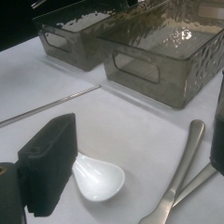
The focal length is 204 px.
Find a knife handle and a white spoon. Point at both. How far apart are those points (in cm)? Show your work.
Knife handle: pixel (184, 163), depth ≈ 21.1 cm
White spoon: pixel (97, 178), depth ≈ 21.4 cm
Gap in the image plane ≈ 9.2 cm
Depth gap = 21.4 - 21.1 = 0.3 cm
Distance = √(gap in the image plane² + depth gap²) = √(9.2² + 0.3²) = 9.2 cm
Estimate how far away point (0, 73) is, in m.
0.418
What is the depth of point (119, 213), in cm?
18.6
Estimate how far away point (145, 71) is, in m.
0.292
